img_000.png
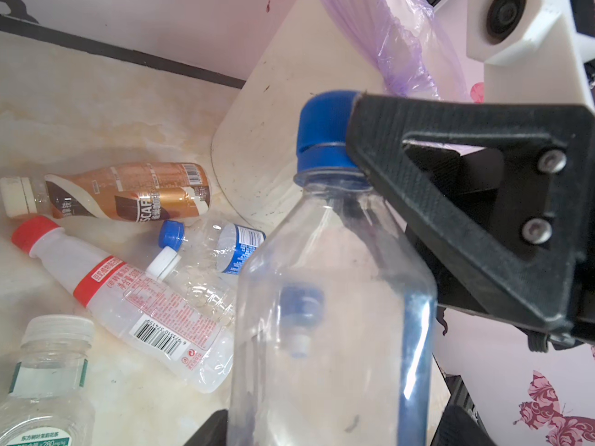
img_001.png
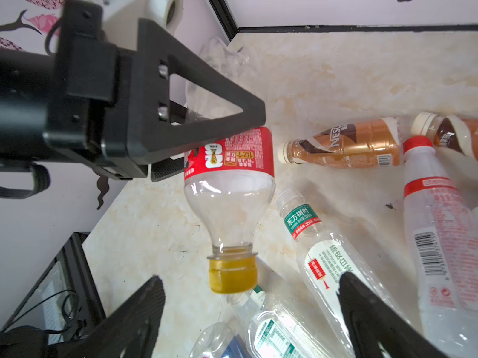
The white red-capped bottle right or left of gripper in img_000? Left.
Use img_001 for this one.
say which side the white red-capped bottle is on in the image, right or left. Right.
